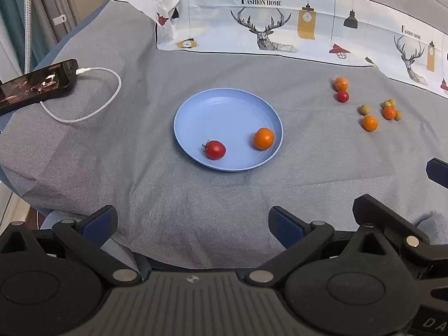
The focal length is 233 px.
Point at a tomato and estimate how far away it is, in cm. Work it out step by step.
Pixel: (215, 149)
Opposite edges: (203, 150), (225, 148)
Size in the image = √((225 − 203)² + (150 − 148)²) = 22 px
True size ≈ 3.7 cm
Distance from the camera = focal length × true size / size in the image = 233 × 3.7 / 22 = 39.2 cm
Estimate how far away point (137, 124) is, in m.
0.430
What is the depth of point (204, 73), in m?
0.536
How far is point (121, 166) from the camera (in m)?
0.355
